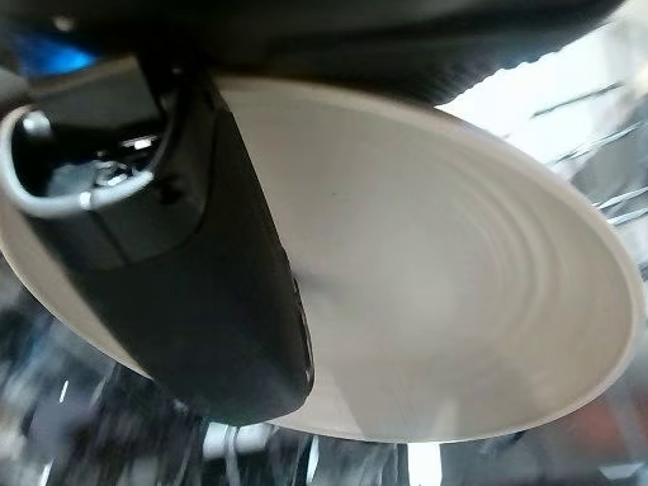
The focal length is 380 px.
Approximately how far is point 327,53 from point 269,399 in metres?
0.065

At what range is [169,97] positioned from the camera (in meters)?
0.046

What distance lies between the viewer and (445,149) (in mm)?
80

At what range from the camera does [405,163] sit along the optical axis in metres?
0.095

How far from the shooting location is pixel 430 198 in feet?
0.348

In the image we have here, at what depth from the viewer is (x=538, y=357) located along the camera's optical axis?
0.146 meters

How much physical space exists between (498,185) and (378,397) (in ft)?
0.452

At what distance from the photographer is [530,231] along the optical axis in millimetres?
99

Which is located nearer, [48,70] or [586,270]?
[48,70]

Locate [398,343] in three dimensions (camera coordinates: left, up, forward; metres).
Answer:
(-0.035, -0.047, 0.176)

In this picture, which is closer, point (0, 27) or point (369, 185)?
point (0, 27)

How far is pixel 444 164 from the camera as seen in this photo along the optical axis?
0.089 meters

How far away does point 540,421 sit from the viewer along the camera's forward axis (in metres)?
0.150

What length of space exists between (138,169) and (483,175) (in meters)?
0.071

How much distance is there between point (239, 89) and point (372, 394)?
6.60 inches

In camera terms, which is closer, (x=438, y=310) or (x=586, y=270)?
(x=586, y=270)

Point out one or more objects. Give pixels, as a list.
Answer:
- plate [452,279]

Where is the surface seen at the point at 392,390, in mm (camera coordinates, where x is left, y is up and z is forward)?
(-34, -74, 187)
